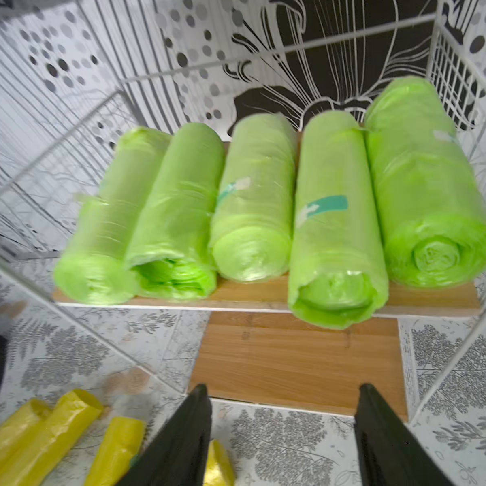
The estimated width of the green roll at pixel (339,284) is 3.9 centimeters.
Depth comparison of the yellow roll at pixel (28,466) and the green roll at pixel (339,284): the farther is the yellow roll.
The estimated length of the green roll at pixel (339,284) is 13.3 centimeters.
